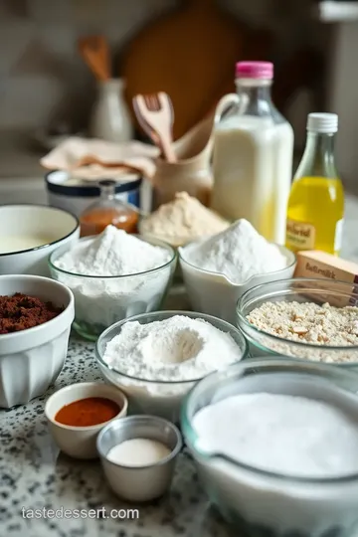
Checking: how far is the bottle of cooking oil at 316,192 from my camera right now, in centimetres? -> 116.0
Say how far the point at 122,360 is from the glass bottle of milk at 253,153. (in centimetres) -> 37.8
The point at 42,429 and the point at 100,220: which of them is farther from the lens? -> point at 100,220
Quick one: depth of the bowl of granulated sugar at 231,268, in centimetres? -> 108.7
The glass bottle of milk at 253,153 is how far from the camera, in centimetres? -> 119.6
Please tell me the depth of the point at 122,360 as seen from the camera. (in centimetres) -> 94.5
